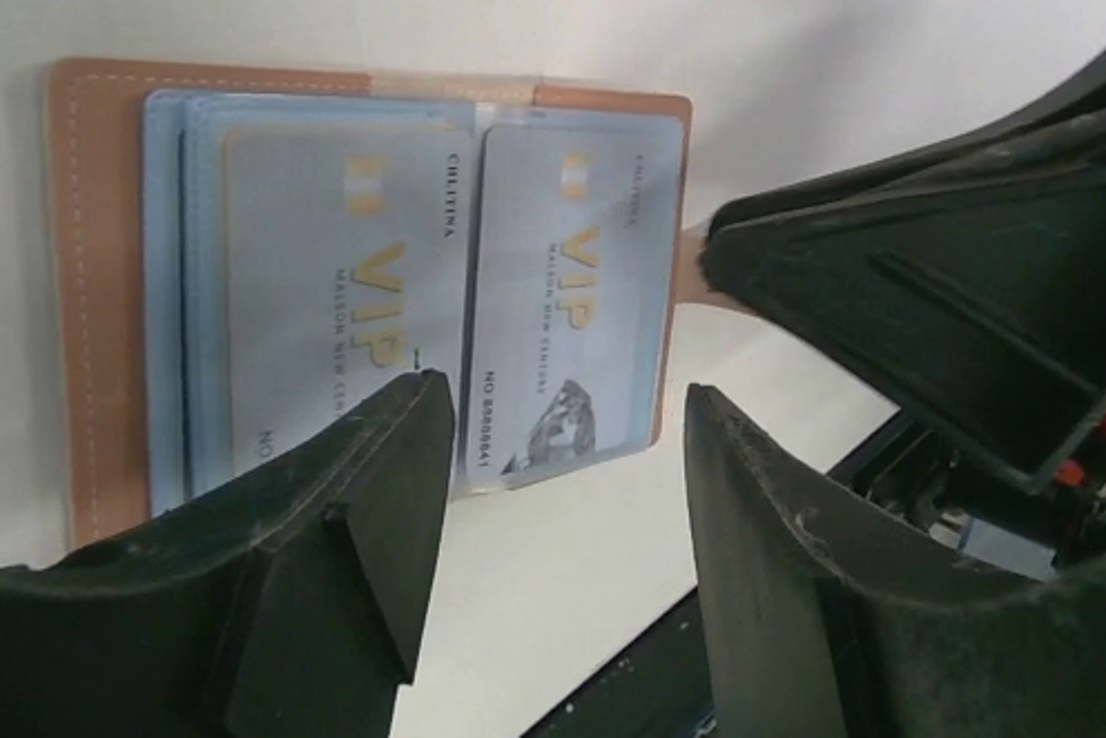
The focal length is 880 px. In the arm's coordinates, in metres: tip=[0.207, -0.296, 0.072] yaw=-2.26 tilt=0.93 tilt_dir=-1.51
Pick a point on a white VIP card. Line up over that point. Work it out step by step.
White VIP card: pixel (578, 199)
Spot straight below the gripper: (390, 315)
Error right in the image ≈ 0.058 m
Error up in the image ≈ 0.017 m
Image right, in the arm's axes = (cos(yaw), sin(yaw)) = (cos(-2.26), sin(-2.26)) = (-0.636, -0.772)
Image up, in the arm's axes = (-sin(yaw), cos(yaw)) = (0.772, -0.636)
Move = error right · image right + error up · image up = 0.058 · (-0.636, -0.772) + 0.017 · (0.772, -0.636) = (-0.024, -0.056) m
Target = tip + move = (0.207, -0.296) + (-0.024, -0.056) = (0.183, -0.352) m
Distance to move = √((-0.024)² + (-0.056)²) = 0.061 m
Lined up to begin with (within 0.02 m)? 0.061 ≥ 0.02, so no
